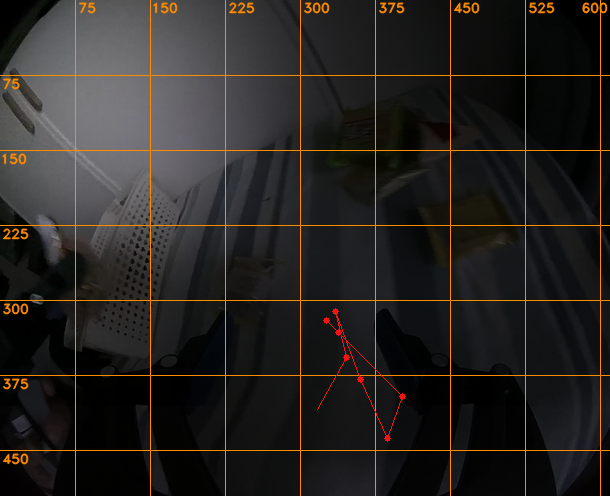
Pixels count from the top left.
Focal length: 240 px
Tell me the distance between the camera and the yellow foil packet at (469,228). 5.7 inches
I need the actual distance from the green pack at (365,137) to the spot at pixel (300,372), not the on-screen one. 8.1 inches
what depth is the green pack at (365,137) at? 7.6 inches
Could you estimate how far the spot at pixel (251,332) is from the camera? 7.6 inches
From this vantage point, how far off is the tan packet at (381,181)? 7.6 inches
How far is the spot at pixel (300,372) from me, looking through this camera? 6.2 inches
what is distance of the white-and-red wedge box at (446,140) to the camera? 6.2 inches
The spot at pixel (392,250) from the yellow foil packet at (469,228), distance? 2.6 inches
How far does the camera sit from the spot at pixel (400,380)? 2.9 inches
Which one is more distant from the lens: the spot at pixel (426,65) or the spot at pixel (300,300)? the spot at pixel (426,65)
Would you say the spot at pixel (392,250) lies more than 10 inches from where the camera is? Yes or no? no
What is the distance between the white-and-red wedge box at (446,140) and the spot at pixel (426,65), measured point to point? 8.1 inches
